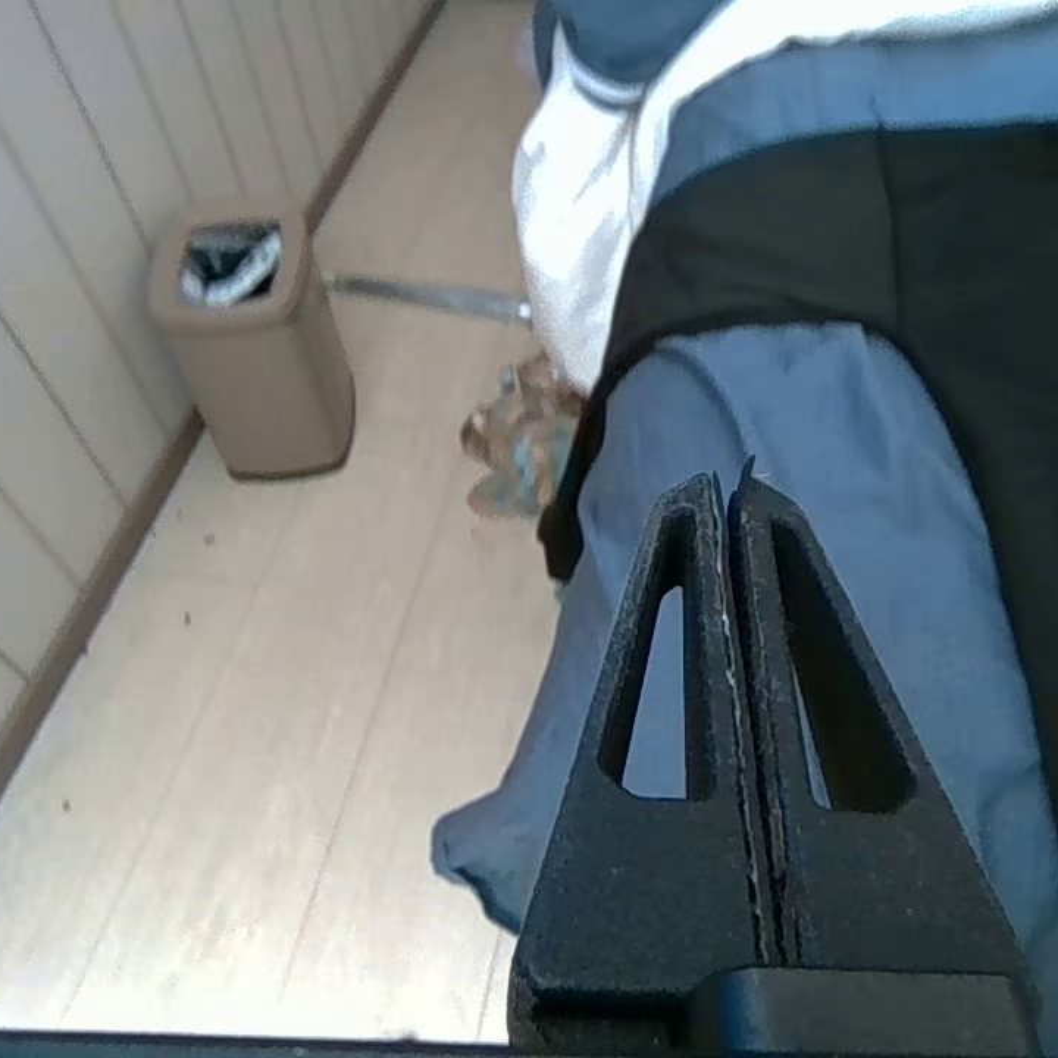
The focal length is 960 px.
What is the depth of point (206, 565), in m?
1.279
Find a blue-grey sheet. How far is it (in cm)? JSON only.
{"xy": [804, 398], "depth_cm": 61.0}
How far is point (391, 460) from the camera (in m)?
1.392
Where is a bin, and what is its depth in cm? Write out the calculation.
Position in the image: (256, 347)
Opposite edges: (209, 204), (291, 475)
Size in the image = √((291 − 209)² + (475 − 204)²) = 283 px
Actual size ≈ 37.2 cm
Depth = focal length × actual size / size in the image = 960 × 37.2 / 283 = 126.2 cm
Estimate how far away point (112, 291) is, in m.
1.187
